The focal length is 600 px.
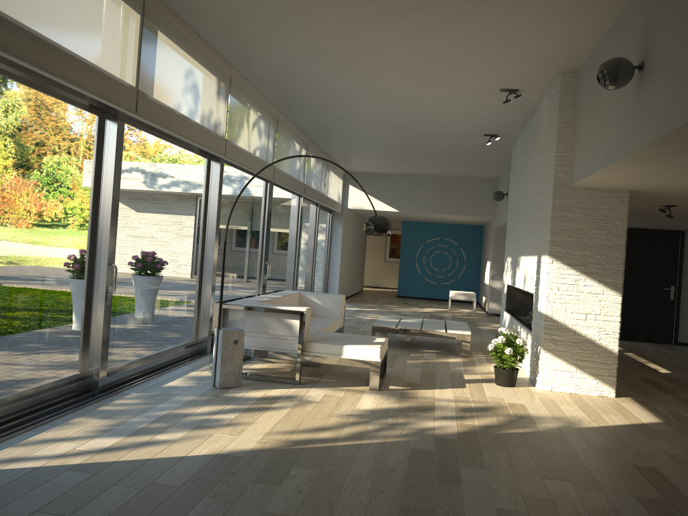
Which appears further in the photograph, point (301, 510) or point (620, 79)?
point (620, 79)

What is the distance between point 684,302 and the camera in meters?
10.1

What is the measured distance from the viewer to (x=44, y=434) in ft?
11.4

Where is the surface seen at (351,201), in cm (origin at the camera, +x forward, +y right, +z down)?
(1380, 16, -112)

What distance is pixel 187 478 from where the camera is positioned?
2.97m

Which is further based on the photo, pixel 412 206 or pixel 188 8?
pixel 412 206

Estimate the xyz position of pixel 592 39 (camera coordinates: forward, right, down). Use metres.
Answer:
(4.86, 2.03, -1.72)

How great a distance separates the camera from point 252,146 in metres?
7.16

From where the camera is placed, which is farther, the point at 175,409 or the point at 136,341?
the point at 136,341

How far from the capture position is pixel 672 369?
24.5 ft

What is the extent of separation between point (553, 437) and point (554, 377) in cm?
163

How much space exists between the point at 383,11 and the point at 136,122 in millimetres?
2135

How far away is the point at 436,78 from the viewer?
6208 mm

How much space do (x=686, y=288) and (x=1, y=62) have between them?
34.3 feet

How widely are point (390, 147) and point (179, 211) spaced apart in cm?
542

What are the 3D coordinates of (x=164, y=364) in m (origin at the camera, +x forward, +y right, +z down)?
(5.47, -1.65, 1.05)

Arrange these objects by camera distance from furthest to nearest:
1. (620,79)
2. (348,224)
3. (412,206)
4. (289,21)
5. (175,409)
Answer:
(348,224) → (412,206) → (289,21) → (175,409) → (620,79)

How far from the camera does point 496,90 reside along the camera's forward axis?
647cm

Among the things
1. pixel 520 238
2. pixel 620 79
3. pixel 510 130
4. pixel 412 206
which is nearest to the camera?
pixel 620 79

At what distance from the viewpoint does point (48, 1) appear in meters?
3.41

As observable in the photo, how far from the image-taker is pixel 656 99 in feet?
11.4

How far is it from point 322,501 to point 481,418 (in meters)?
2.03

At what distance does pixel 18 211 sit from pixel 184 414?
168cm
